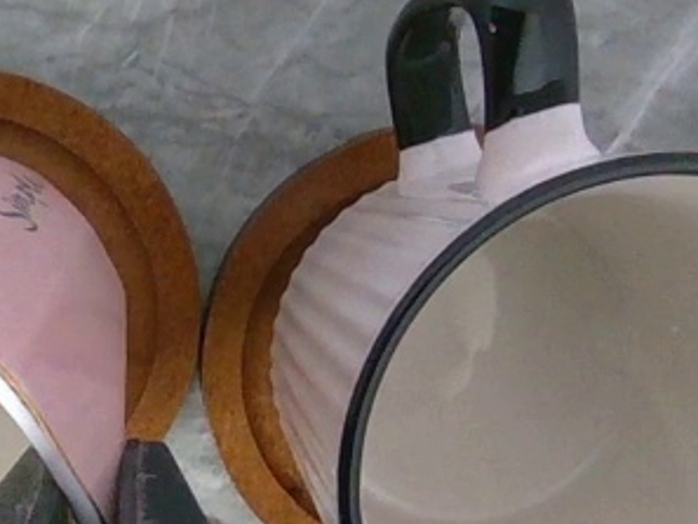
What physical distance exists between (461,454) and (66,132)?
0.121 metres

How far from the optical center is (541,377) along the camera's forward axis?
0.258 m

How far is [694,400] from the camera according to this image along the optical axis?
219mm

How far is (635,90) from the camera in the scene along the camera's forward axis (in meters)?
0.256

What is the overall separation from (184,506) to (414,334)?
0.145 m

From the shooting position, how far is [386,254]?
16.6cm

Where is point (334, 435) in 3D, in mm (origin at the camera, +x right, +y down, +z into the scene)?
(-2, 25, 147)

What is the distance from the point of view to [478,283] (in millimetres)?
252

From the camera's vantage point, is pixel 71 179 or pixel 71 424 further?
pixel 71 179

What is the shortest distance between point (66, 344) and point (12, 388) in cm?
2.3

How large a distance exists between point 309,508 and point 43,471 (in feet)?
0.431

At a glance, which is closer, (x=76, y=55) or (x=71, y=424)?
(x=71, y=424)

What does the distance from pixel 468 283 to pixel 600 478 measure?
53 mm

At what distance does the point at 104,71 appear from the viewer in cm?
23.1

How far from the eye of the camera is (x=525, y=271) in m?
0.254

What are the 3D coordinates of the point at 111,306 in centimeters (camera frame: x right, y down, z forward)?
(-3.8, 0.7, 15.8)

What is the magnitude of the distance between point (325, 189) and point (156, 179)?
3.8 centimetres

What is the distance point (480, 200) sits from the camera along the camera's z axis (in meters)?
0.157

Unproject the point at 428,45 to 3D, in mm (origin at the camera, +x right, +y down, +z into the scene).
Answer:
(13, -37, 184)

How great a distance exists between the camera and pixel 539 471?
0.820ft
